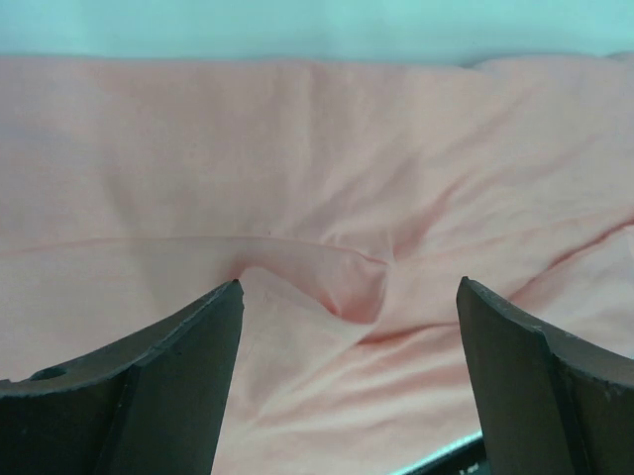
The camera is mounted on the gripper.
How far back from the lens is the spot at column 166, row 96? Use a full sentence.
The distance from the camera to the spot at column 166, row 96 is 7.4 inches.
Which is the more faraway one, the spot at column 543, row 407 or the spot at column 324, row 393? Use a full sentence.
In this photo, of the spot at column 543, row 407 and the spot at column 324, row 393, the more distant one is the spot at column 324, row 393.
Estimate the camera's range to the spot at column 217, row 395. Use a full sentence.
Along the camera's viewing axis, the spot at column 217, row 395 is 4.8 inches out.
